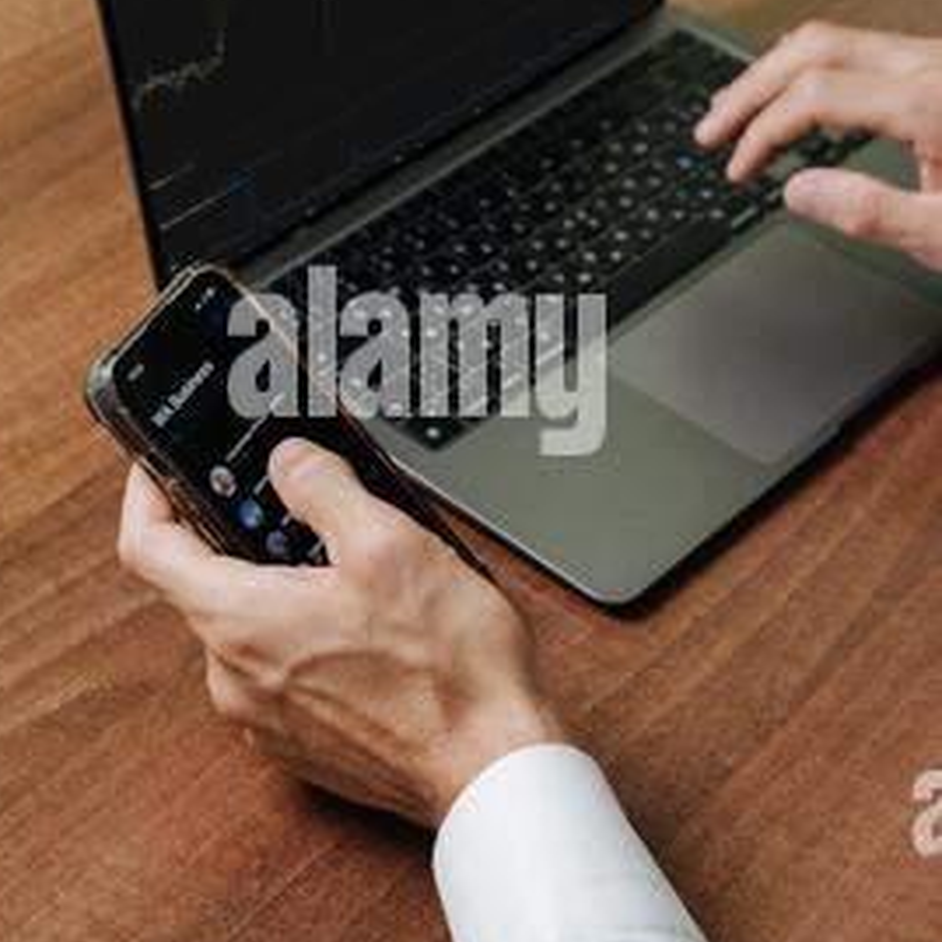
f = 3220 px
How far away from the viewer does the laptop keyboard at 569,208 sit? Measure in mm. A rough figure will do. 1290 millimeters
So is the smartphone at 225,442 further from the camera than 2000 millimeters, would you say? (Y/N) N
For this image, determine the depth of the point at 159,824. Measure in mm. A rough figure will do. 1084 millimeters
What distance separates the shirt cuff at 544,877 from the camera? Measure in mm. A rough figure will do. 1012 millimeters
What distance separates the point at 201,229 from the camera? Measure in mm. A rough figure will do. 1236 millimeters
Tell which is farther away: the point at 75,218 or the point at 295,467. the point at 75,218
